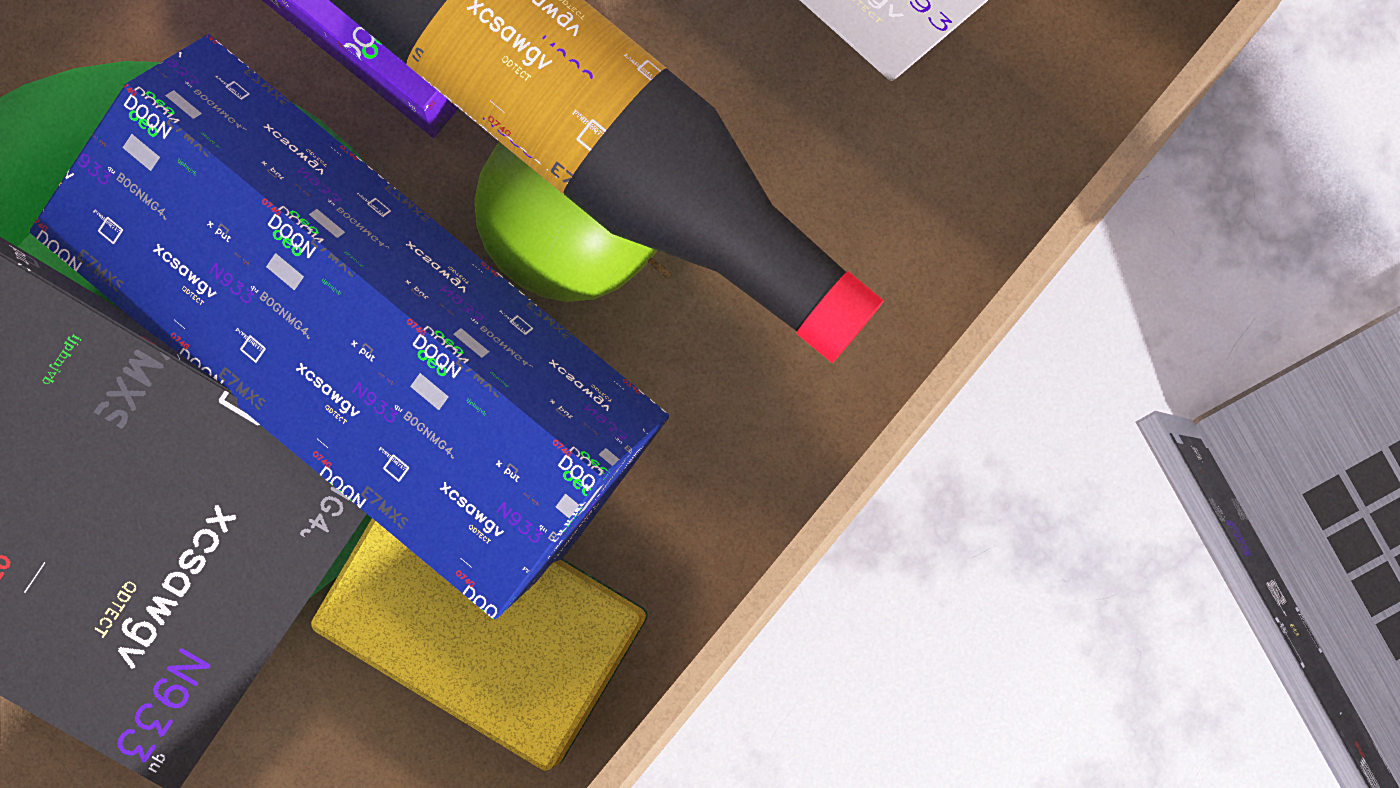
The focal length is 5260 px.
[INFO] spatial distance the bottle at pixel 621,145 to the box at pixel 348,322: 0.4 ft
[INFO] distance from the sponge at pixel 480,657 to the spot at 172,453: 0.5 ft
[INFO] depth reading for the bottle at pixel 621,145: 6.3 ft
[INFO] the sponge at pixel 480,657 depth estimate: 6.5 ft
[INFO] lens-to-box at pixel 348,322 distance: 6.3 ft
